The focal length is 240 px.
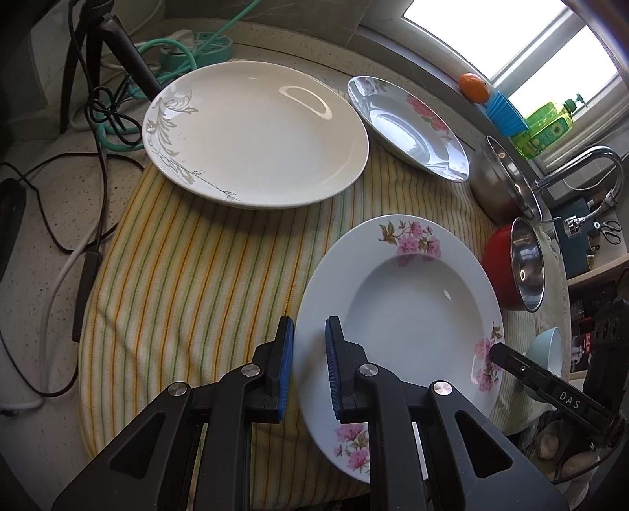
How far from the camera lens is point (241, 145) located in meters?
0.168

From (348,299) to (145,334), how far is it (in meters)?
0.123

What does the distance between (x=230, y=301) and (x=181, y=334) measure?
3.7 cm

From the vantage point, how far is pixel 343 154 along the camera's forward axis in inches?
6.85

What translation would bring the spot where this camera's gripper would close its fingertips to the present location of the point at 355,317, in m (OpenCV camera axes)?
(0.027, -0.002, 0.006)

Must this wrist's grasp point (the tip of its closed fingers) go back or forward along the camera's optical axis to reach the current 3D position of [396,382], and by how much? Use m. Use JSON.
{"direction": "back", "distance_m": 0.063}

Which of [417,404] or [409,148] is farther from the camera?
[409,148]

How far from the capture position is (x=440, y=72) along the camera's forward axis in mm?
345

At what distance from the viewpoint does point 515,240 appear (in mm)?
219

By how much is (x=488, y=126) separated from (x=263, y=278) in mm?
574

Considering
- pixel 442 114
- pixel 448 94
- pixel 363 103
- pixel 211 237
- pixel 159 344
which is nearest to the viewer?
pixel 159 344

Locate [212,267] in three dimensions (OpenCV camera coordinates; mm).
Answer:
(-61, 4, 143)

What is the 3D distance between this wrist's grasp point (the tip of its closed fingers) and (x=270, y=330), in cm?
2.9

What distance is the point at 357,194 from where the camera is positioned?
0.643 ft

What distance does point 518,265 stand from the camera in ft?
0.749

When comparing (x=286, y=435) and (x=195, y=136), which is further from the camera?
(x=195, y=136)

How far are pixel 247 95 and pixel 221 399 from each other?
234 millimetres

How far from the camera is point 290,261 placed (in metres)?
0.161

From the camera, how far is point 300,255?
16.5 cm

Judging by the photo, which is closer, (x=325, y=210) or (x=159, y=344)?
(x=159, y=344)

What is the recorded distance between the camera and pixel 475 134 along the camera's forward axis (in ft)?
1.290

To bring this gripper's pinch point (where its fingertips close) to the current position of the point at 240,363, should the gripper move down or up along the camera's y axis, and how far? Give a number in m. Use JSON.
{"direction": "down", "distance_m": 0.026}

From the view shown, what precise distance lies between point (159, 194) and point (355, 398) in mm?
166

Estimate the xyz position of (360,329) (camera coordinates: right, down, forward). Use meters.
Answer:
(0.030, 0.042, 0.140)

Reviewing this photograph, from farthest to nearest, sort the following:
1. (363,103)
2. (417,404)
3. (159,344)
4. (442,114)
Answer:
(442,114) > (363,103) > (159,344) > (417,404)

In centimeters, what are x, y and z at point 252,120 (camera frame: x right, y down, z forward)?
(-4.9, -12.2, 18.0)

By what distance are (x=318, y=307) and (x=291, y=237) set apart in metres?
0.063
